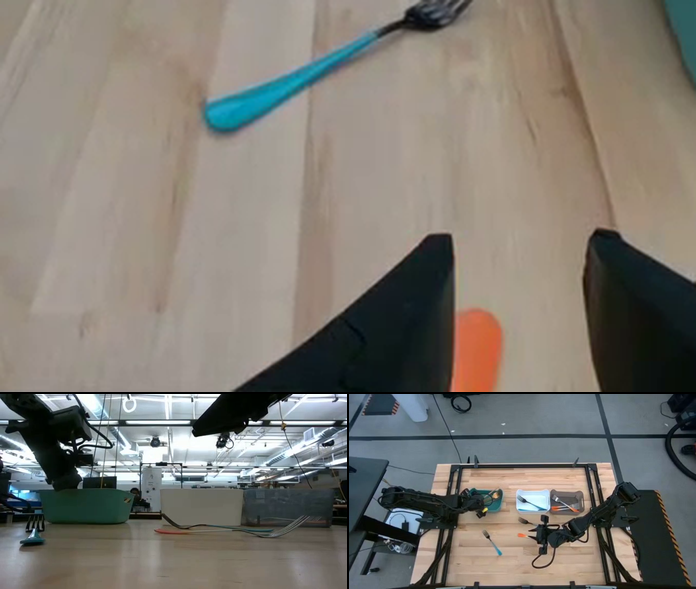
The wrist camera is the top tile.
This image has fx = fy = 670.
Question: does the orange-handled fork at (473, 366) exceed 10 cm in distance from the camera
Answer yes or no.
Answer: Yes.

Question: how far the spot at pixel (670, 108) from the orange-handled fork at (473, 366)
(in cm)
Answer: Roughly 18.2 cm.

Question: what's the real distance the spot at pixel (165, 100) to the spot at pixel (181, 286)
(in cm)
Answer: Roughly 9.7 cm.

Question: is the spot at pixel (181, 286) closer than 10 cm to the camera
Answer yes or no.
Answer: No.

